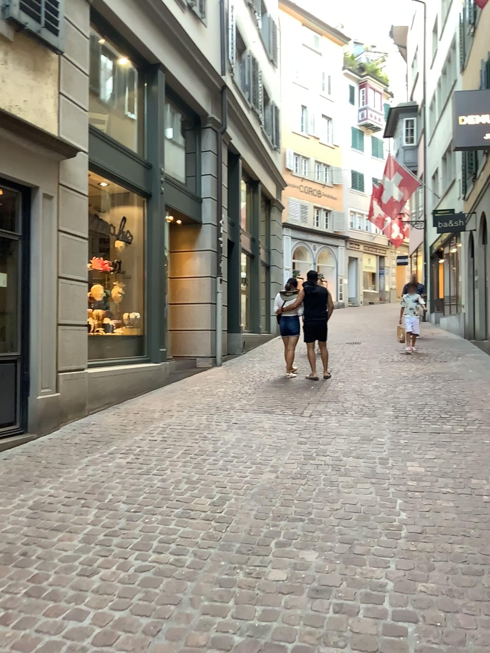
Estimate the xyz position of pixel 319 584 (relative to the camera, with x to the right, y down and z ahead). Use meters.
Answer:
(0.34, 1.18, 2.43)

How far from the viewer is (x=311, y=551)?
2742mm

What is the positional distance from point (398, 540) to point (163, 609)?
126cm

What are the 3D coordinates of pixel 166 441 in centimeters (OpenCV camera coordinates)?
(-68, 107, 475)

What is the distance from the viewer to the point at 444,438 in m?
4.66

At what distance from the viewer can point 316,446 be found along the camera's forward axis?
4562mm

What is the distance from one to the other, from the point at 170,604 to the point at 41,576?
0.68m

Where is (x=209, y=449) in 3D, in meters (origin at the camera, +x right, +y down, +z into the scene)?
(-0.29, 1.08, 4.54)

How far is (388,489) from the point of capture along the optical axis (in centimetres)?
354

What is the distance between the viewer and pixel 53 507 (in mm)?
3355

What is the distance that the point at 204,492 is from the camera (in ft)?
11.8

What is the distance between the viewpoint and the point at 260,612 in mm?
2238

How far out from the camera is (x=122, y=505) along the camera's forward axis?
11.1 feet

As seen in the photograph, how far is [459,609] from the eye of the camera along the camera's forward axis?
2.23 meters
